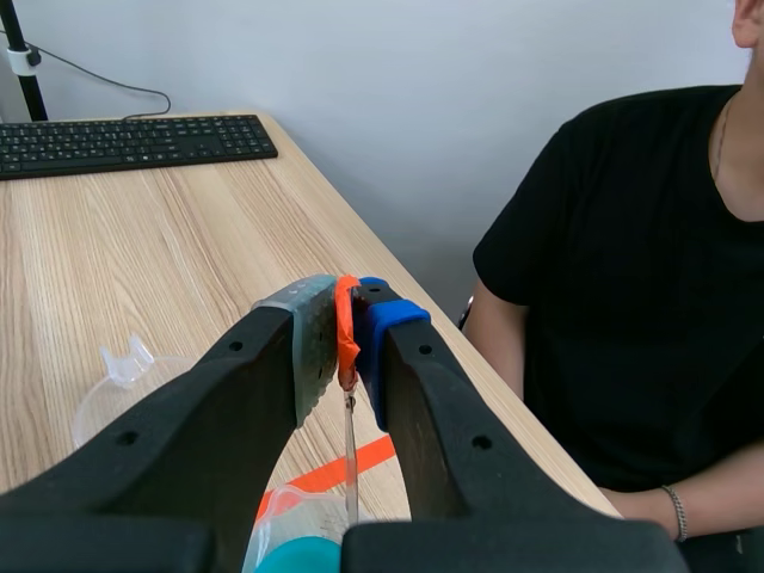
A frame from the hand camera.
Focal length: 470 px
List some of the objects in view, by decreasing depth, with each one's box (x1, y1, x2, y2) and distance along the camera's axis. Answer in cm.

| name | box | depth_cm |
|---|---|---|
| black keyboard | [0, 115, 277, 180] | 60.9 |
| orange tape strip | [257, 436, 395, 519] | 39.4 |
| clear plastic cup | [242, 486, 349, 573] | 35.6 |
| clear plastic lid | [72, 334, 195, 448] | 33.8 |

